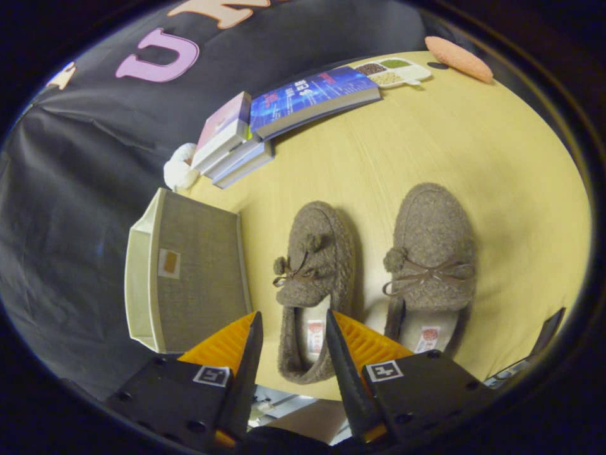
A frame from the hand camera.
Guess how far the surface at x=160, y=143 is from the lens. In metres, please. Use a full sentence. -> Measured from the camera, the surface at x=160, y=143 is 0.719 m away.
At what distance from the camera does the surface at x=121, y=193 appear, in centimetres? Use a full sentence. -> The distance from the camera to the surface at x=121, y=193 is 60.1 cm.
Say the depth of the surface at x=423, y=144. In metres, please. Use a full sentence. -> The surface at x=423, y=144 lies at roughly 0.241 m from the camera.
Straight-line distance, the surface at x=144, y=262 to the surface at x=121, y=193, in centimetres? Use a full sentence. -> The distance from the surface at x=144, y=262 to the surface at x=121, y=193 is 55.8 cm.
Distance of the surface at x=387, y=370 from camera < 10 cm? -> Yes
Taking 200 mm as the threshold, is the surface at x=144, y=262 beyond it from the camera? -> Yes
